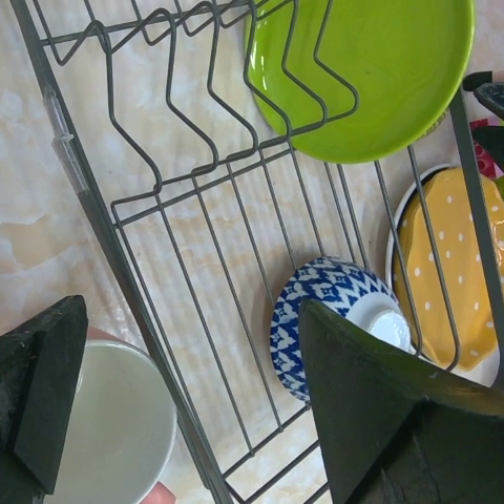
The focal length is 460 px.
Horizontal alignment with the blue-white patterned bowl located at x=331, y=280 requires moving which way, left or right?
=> Right, judging by the image.
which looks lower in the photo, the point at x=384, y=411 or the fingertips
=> The point at x=384, y=411 is lower in the photo.
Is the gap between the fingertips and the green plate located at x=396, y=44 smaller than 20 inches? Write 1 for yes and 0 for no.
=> 1
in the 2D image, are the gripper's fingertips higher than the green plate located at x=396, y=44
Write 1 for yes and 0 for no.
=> 0.
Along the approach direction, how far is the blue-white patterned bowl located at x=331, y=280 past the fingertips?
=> It's 0.113 metres.
